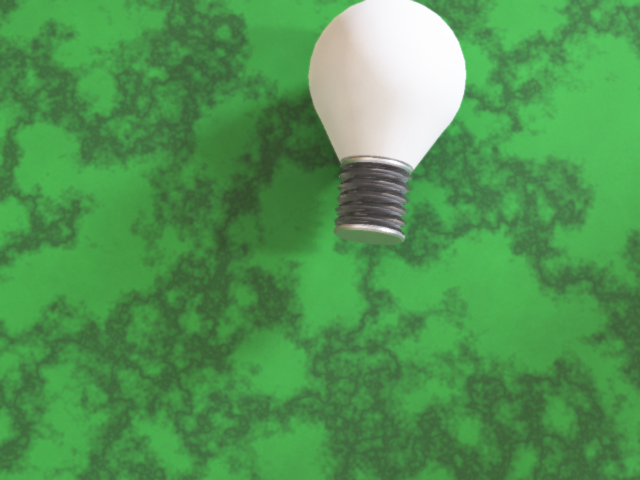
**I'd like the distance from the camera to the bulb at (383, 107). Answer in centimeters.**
35.9 centimetres

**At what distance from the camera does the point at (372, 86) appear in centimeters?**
35.7 centimetres

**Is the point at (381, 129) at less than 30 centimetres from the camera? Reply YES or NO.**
NO

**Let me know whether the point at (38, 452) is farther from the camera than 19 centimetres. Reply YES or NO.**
YES

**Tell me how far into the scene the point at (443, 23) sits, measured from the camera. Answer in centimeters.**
37.2 centimetres

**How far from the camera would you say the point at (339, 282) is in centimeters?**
39.8 centimetres

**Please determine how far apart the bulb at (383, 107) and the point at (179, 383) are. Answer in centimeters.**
12.5 centimetres

